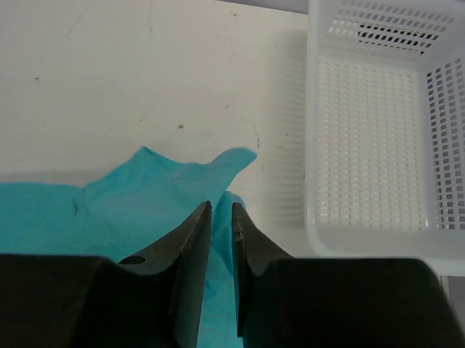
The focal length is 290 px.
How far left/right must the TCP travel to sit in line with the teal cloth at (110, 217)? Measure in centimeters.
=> 14.9 cm left
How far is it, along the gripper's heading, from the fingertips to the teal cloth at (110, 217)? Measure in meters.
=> 0.106 m
